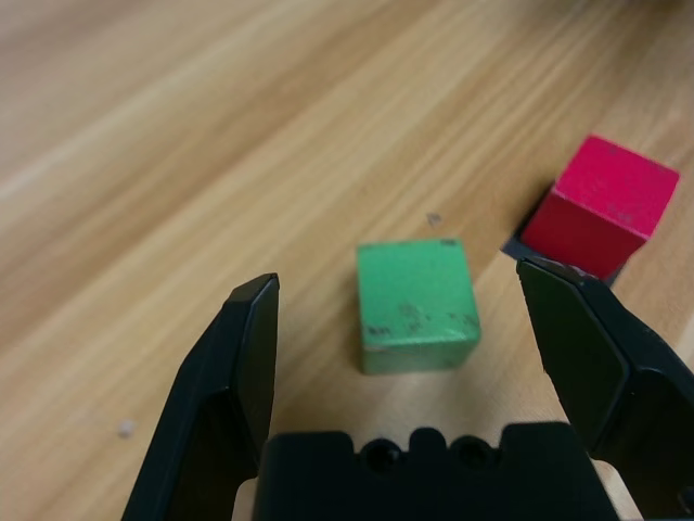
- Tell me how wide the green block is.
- Looks like 0.04 metres.
